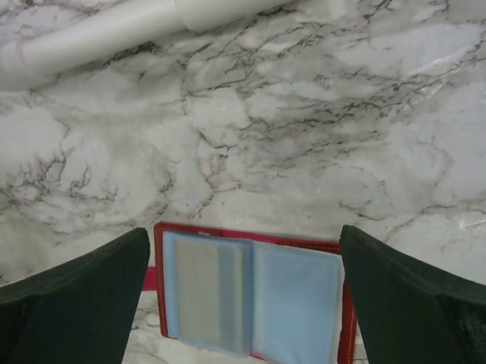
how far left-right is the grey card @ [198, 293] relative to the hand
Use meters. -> 0.04 m left
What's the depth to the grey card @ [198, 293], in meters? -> ~0.25 m
